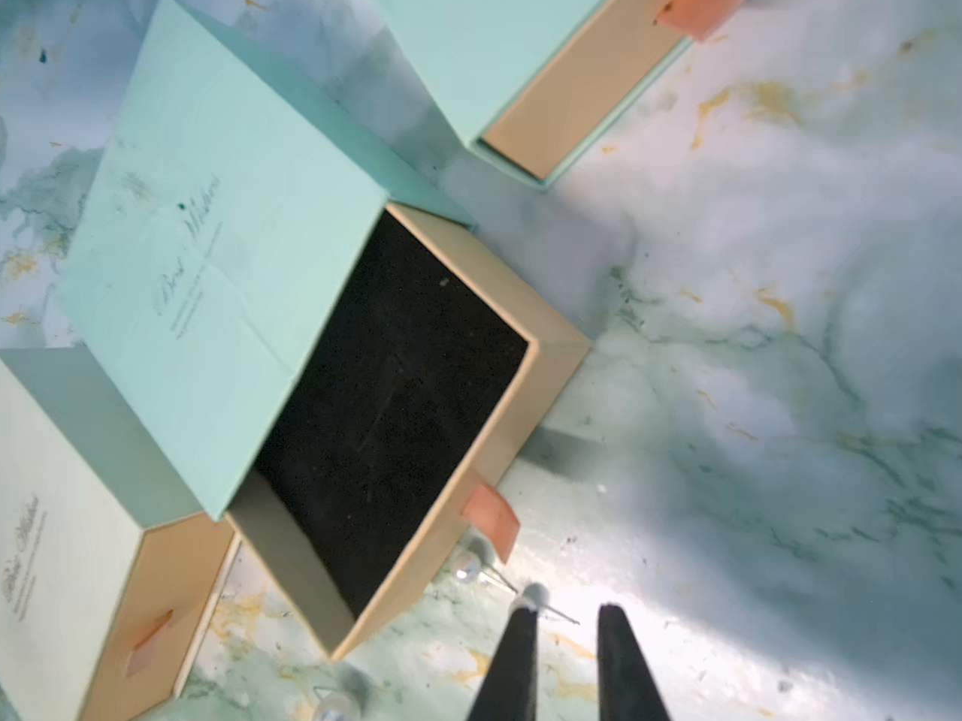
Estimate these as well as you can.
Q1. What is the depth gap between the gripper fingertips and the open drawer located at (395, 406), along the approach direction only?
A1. about 0.039 m

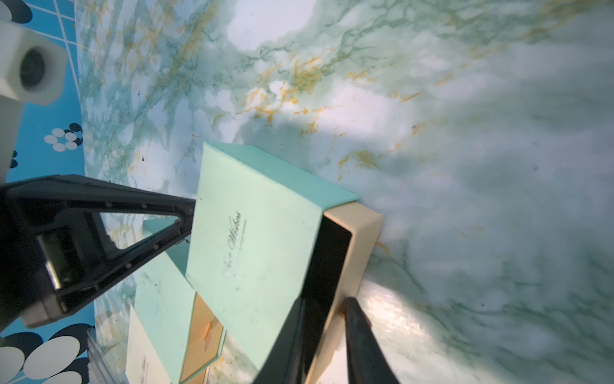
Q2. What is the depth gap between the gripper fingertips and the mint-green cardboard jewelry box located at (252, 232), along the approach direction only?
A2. about 0.025 m

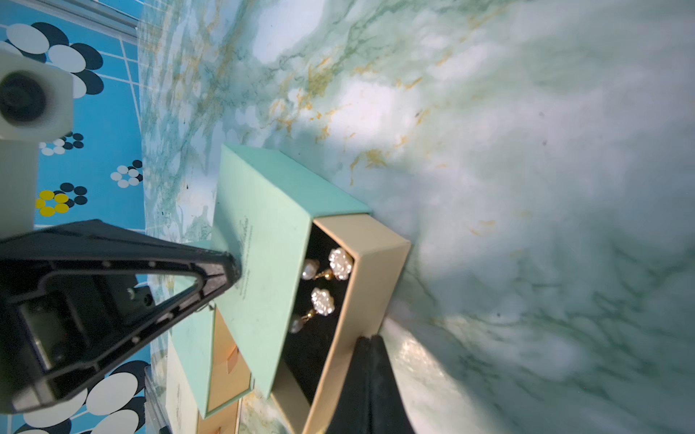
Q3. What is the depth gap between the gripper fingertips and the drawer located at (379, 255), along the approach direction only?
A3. about 0.007 m

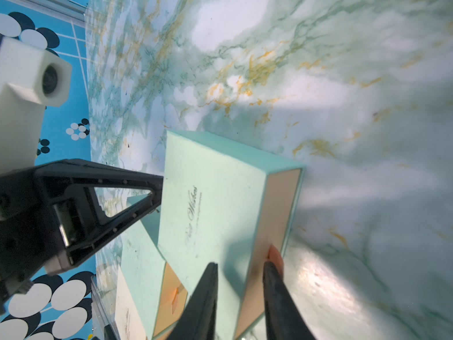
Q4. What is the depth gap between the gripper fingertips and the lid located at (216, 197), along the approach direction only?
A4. about 0.021 m

